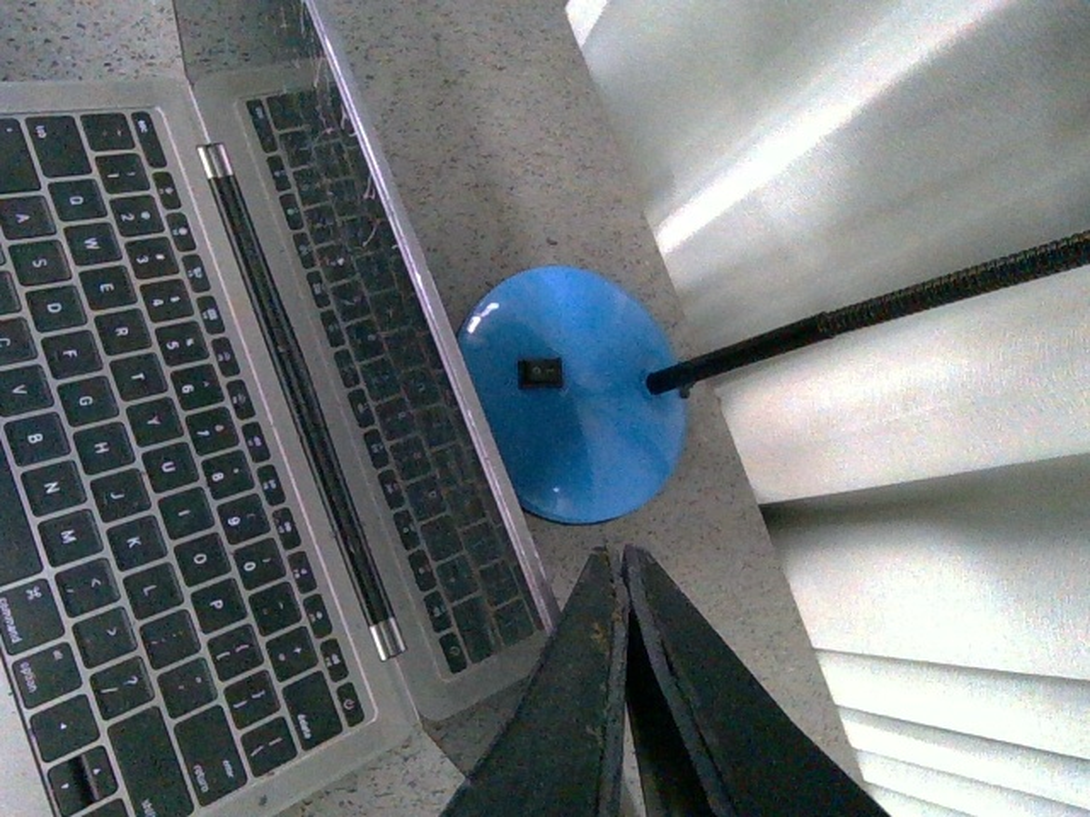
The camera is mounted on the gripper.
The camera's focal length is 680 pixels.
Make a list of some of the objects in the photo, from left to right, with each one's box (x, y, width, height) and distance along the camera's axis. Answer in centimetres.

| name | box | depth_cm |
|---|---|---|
| silver laptop | [0, 0, 555, 817] | 27.4 |
| blue plate | [458, 266, 228, 258] | 34.5 |

